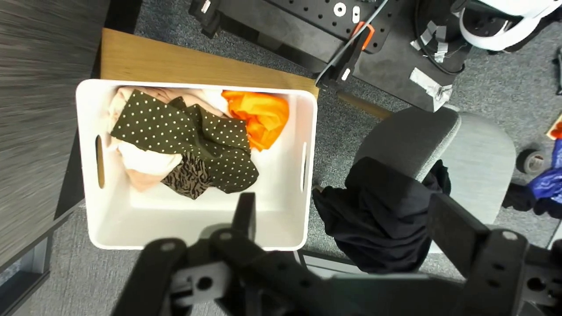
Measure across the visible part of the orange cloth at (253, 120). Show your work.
Physical span ~ 11.5 cm
Edges: (251, 147), (256, 92)
Span in pixels = sqrt((256 - 251)**2 + (147 - 92)**2) = 55 px
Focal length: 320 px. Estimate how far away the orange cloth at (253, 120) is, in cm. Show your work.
Depth = focal length * physical span / span in pixels = 320 * 11.5 / 55 = 66.9 cm
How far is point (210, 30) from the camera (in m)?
0.527
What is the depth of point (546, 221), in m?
1.553
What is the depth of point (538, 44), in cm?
135.9
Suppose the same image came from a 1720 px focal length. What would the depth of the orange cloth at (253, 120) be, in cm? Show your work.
Depth = focal length * physical span / span in pixels = 1720 * 11.5 / 55 = 359.6 cm
